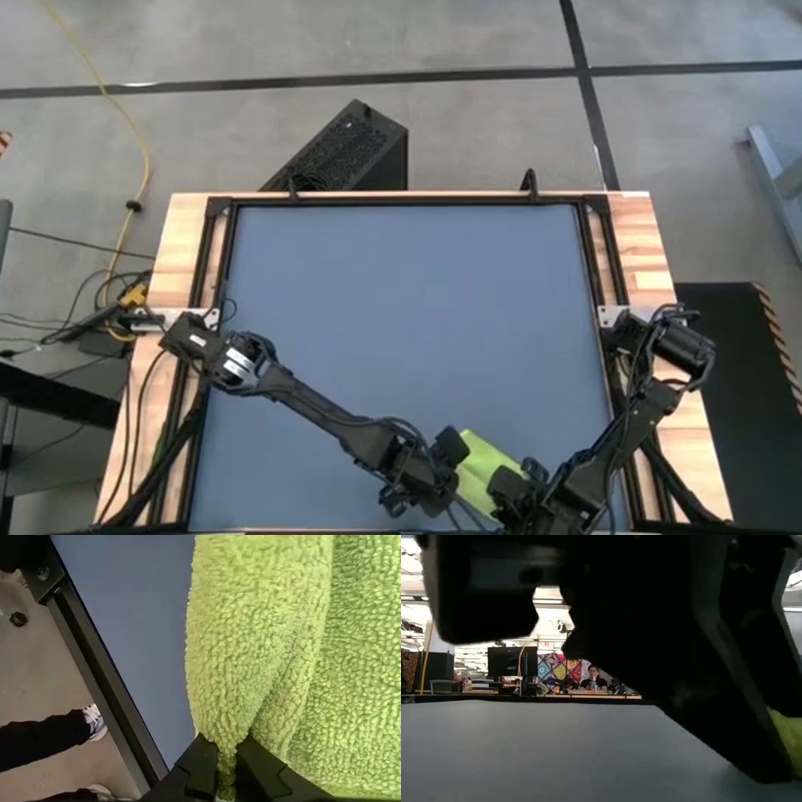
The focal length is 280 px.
Would you say the towel at [331, 659] is left or right of the gripper?
Answer: Right.
From this vantage point, how far off is the towel at [331, 659]?
Answer: Around 0.104 m.
Figure out if the end effector must move up or down in its own image frame to point at the towel at [331, 659].
Answer: Up.
